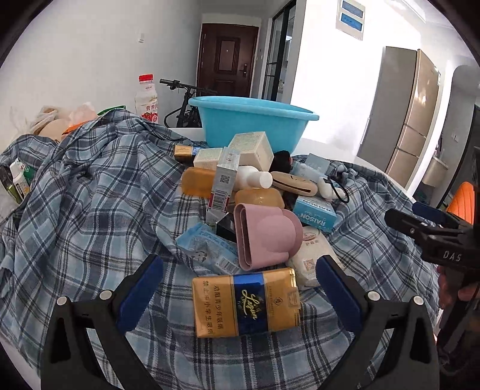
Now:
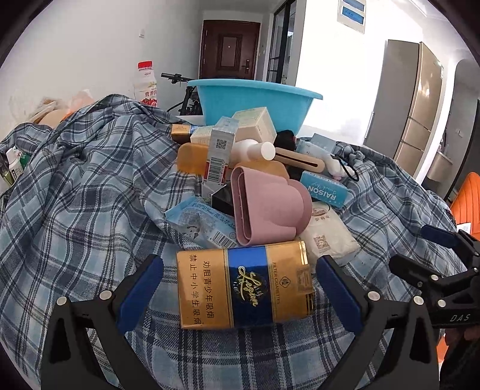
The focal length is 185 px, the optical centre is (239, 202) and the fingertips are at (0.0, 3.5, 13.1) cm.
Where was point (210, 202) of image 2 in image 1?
[214, 227]
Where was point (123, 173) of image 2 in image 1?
[131, 196]
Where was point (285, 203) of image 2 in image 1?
[280, 233]
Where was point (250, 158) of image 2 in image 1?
[249, 186]
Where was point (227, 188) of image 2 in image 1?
[229, 216]
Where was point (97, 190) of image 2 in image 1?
[109, 214]
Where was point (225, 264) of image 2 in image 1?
[231, 288]
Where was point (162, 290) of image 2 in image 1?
[177, 306]
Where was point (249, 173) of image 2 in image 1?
[249, 209]
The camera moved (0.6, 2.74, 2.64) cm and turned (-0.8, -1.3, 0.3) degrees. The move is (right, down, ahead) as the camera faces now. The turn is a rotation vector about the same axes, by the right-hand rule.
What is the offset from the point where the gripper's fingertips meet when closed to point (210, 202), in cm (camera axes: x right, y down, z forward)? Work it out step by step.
Match in image 1: (214, 227)
Lens distortion: small
With the camera's turn undone = (214, 227) rotated by (0.8, 1.3, -0.3) degrees = (218, 224)
Shift in y = 224 - 202 = 22 px
Pixels from centre = 224 - 202 = 22 px
Depth = (focal length * move down - pixels from centre * move ahead) / shift = (185 * 2.74 - 22 * 2.64) / 22 = (506.9 - 58.08) / 22 = 448.82 / 22 = 20.4 cm
Right of the camera = (x - centre x) * depth / focal length = (210 - 239) * 20.4 / 185 = -3.2 cm
Down from the camera = (y - centre y) * depth / focal length = (202 - 202) * 20.4 / 185 = 0.0 cm
From the fingertips = (right, down, depth) - fingertips = (-3.2, 0.0, 20.4) - (0.0, 3.5, 13.1) = (-3.2, -3.5, 7.3) cm
Between the fingers? no
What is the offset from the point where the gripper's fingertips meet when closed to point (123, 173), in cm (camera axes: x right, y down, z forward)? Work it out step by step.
Match in image 1: (131, 196)
Lens distortion: too large to triangulate
Depth: about 21.6 cm
Right of the camera: about -16.0 cm
Down from the camera: about -4.0 cm
From the fingertips = (right, down, depth) - fingertips = (-16.0, -4.0, 21.6) - (0.0, 3.5, 13.1) = (-16.0, -7.5, 8.5) cm
Between the fingers? no
